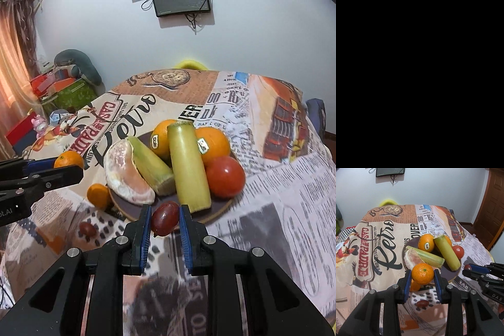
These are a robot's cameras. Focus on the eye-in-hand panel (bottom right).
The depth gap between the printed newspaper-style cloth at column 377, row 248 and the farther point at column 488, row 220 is 1020 millimetres.
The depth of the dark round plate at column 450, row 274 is 213 millimetres.
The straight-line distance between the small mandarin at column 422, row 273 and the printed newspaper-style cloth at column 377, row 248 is 212 millimetres.
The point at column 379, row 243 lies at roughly 263 millimetres from the camera.
